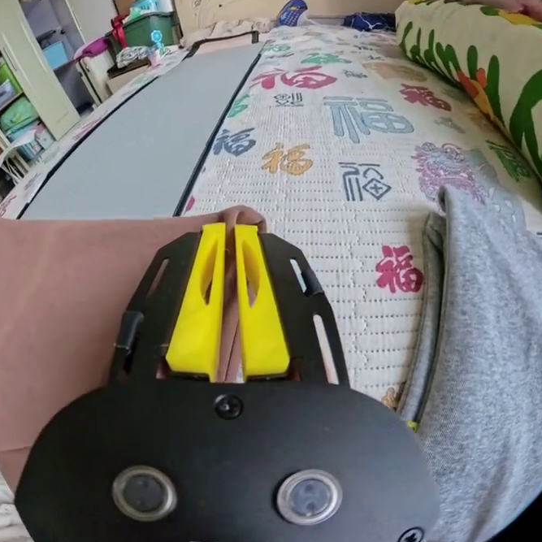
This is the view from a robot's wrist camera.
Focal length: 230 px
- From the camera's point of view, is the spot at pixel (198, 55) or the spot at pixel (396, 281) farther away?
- I think the spot at pixel (198, 55).
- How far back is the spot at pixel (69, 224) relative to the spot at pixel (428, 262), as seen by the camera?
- Around 0.052 metres, I think.
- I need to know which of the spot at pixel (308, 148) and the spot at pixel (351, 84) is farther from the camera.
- The farther one is the spot at pixel (351, 84).
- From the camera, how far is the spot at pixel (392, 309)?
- The depth is 0.195 metres.
